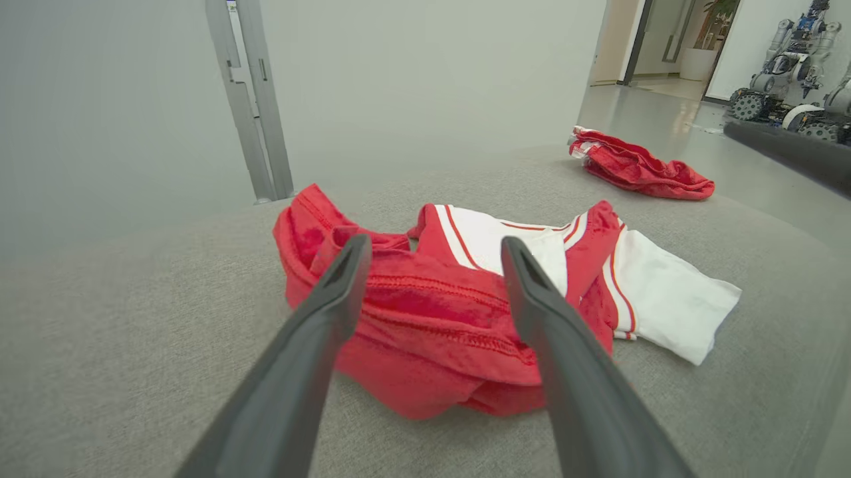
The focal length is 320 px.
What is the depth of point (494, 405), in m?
0.175
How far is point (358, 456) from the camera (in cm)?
16.2
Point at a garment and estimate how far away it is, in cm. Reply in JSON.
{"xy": [619, 161], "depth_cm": 44.3}
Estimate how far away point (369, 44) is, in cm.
65.4
